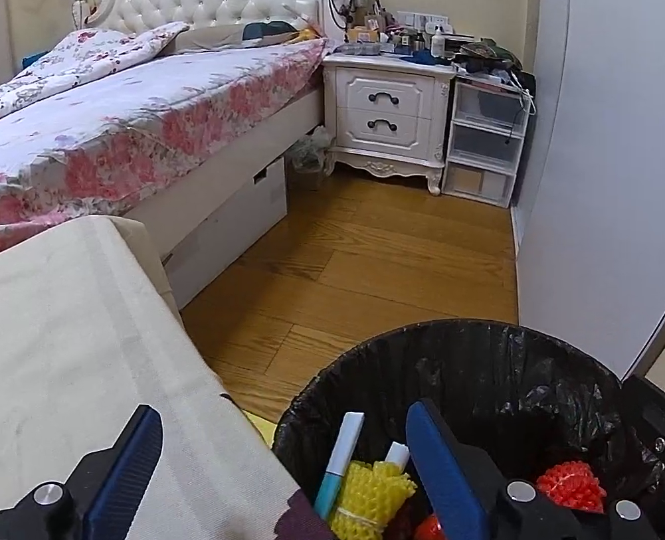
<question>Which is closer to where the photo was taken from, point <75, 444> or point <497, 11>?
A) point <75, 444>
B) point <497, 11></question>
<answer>A)</answer>
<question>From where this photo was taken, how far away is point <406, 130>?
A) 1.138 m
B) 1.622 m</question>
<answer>B)</answer>
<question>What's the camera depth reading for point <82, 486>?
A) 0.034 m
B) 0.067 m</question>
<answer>B)</answer>
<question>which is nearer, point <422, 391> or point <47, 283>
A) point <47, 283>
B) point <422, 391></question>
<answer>A)</answer>
